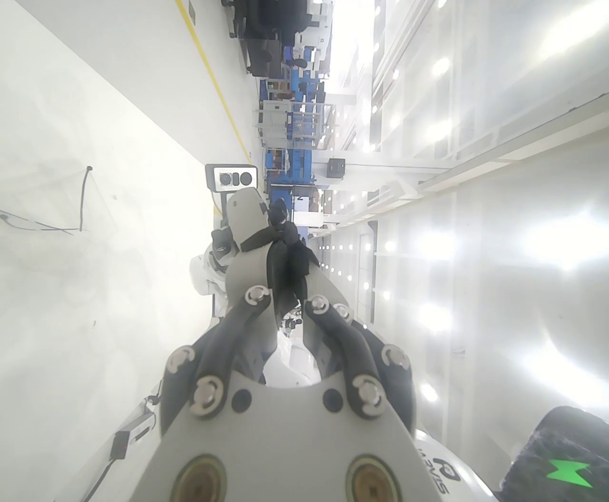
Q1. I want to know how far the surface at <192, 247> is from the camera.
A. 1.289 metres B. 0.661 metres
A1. B. 0.661 metres

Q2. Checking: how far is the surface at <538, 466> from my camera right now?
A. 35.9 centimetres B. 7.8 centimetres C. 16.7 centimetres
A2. A. 35.9 centimetres

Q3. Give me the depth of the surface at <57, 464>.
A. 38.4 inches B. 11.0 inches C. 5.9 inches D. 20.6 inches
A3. B. 11.0 inches

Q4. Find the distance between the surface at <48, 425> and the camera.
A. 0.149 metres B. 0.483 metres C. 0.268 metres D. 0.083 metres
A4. C. 0.268 metres

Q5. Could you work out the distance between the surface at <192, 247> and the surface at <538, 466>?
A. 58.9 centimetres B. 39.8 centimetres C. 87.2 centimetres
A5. C. 87.2 centimetres

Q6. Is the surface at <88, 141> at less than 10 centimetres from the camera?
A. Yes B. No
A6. B. No

